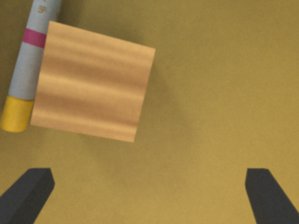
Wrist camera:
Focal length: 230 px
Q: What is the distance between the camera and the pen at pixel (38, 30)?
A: 10 cm
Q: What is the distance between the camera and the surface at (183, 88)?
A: 12 cm
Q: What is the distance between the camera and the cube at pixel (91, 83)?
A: 8 cm
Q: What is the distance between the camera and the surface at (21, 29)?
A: 10 cm
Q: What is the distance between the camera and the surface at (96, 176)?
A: 12 cm
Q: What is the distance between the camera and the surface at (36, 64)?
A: 10 cm
